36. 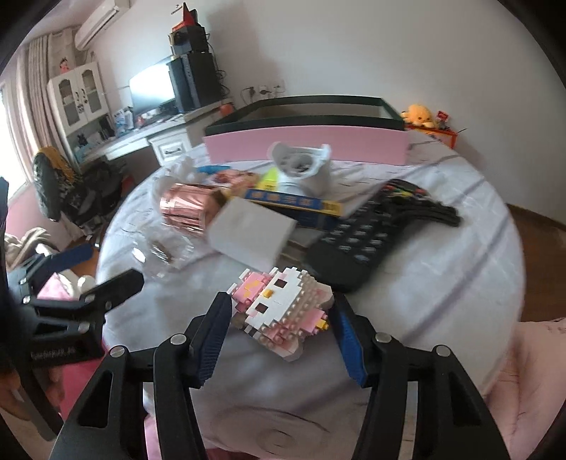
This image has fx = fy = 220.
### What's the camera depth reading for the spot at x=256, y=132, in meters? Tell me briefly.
I'd estimate 0.263 metres.

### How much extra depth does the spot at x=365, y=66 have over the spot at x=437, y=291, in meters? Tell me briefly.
The gap is 0.772 metres.

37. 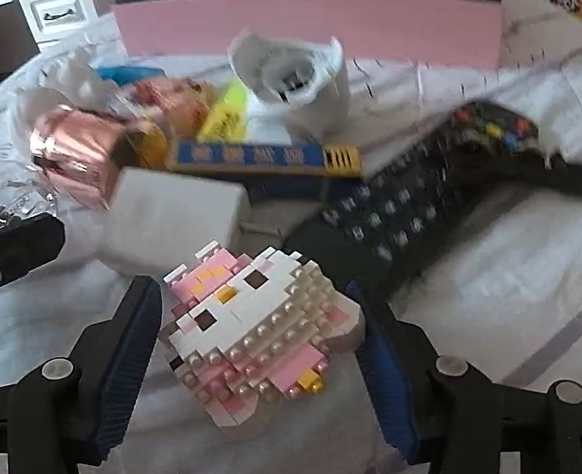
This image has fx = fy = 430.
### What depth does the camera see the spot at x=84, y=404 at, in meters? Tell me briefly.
Looks like 0.068 metres.

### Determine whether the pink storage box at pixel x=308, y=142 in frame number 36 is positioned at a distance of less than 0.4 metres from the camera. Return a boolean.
True

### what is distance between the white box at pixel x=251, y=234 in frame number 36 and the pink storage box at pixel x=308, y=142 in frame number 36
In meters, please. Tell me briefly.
That's roughly 0.176 metres.

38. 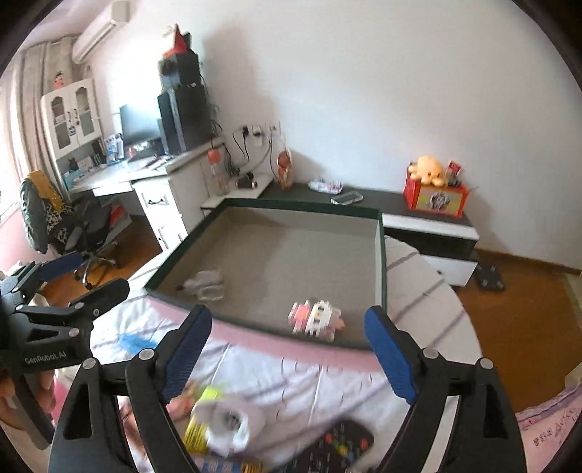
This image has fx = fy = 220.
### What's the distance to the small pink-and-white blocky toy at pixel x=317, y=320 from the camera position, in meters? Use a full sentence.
The small pink-and-white blocky toy at pixel x=317, y=320 sits about 0.222 metres away.

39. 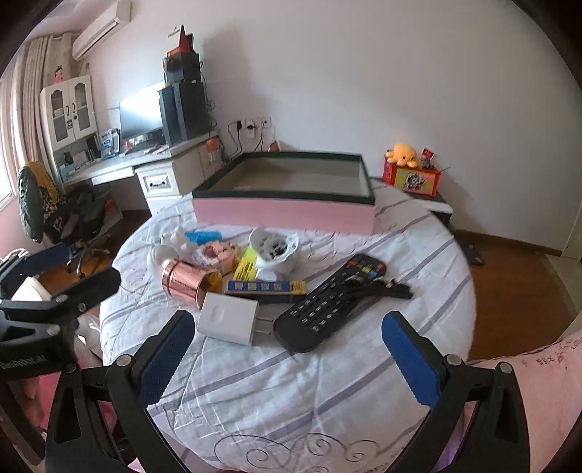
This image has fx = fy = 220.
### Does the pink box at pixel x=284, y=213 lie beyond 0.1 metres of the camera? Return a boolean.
True

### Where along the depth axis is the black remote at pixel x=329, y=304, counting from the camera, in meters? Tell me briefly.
0.202 metres, roughly.

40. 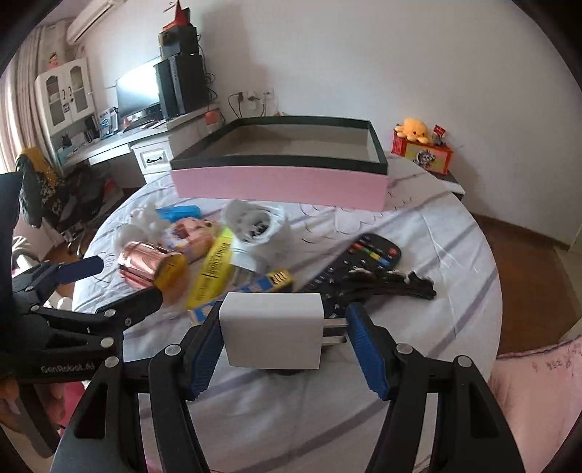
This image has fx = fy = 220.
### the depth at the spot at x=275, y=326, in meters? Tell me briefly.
About 0.099 metres from the camera.

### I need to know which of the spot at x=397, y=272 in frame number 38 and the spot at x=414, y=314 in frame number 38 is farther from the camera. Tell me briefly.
That's the spot at x=397, y=272 in frame number 38.

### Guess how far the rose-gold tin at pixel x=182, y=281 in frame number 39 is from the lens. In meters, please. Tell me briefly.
0.200 metres or so.

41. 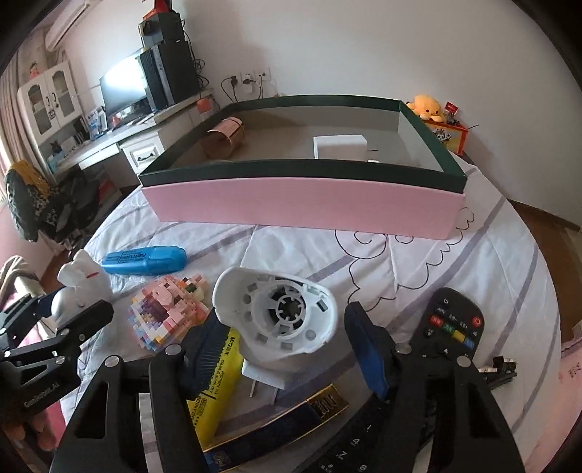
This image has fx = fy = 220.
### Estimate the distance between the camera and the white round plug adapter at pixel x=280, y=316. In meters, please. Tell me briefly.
Close to 0.103 metres.

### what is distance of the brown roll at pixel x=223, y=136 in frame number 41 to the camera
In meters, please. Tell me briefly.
0.252 metres or so.

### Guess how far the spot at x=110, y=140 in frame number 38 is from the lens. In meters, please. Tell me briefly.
Close to 1.425 metres.

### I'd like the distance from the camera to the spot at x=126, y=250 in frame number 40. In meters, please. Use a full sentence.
The spot at x=126, y=250 in frame number 40 sits about 0.159 metres away.

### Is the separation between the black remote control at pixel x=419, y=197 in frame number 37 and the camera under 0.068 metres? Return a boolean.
False

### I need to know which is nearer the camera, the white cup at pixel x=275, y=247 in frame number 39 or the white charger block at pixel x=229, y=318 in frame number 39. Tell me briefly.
I'd say the white charger block.

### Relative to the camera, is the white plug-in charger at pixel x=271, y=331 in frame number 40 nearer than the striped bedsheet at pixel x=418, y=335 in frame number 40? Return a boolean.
True

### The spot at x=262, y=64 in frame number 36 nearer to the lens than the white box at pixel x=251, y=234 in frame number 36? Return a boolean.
False

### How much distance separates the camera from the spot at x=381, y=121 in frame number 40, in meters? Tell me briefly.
I'd say 1.081 metres.

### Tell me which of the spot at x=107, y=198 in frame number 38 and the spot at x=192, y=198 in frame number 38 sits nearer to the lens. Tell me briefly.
Going with the spot at x=192, y=198 in frame number 38.

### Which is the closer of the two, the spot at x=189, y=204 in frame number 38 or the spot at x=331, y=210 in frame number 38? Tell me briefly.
The spot at x=331, y=210 in frame number 38, it seems.

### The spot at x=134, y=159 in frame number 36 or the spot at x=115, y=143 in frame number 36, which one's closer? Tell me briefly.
The spot at x=115, y=143 in frame number 36 is nearer.

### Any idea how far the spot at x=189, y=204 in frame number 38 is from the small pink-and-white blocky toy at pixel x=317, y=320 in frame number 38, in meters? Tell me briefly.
It's about 1.043 metres.

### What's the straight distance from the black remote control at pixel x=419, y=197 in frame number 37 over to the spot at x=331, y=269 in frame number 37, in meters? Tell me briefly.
The distance is about 0.047 metres.

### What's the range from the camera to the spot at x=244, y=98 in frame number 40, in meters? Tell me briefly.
1.144 metres, roughly.

